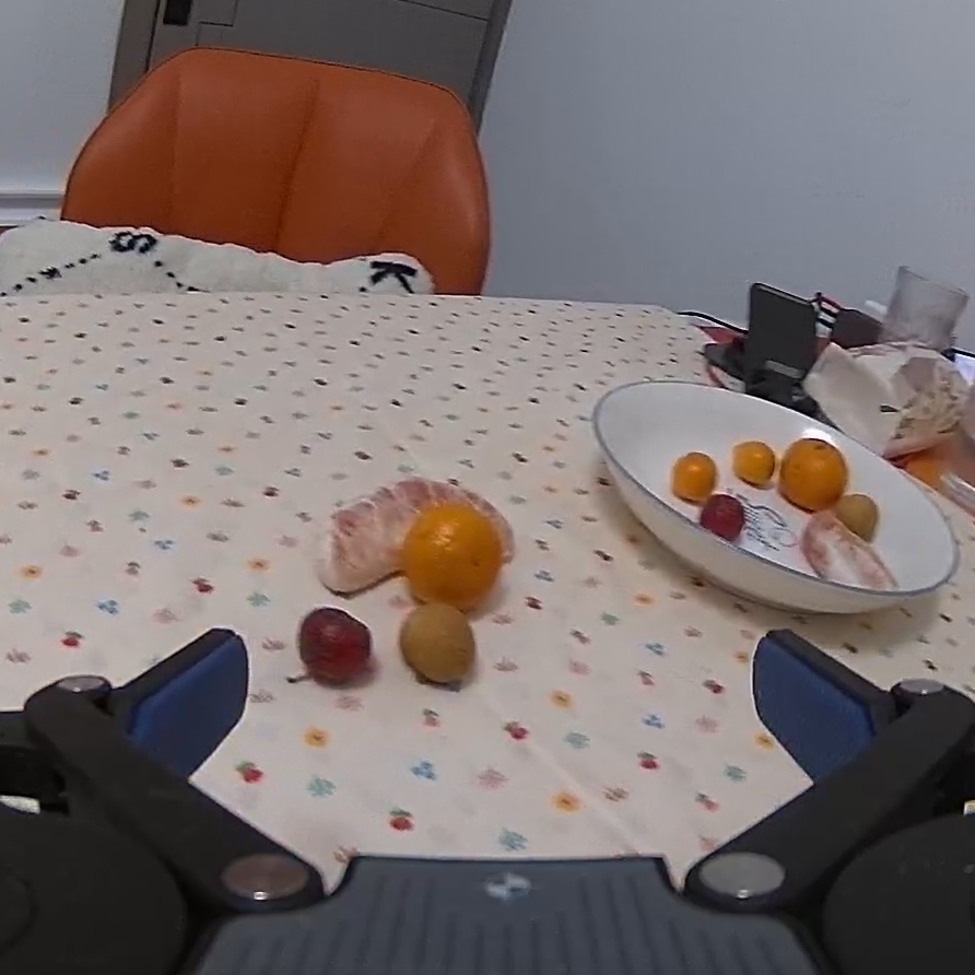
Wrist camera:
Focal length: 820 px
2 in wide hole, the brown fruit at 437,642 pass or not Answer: yes
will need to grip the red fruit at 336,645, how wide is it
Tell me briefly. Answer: Maybe 0.9 in.
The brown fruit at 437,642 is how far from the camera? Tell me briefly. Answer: Estimated at 10.3 in.
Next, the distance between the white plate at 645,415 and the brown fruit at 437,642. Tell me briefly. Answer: Roughly 8.9 in in a straight line.
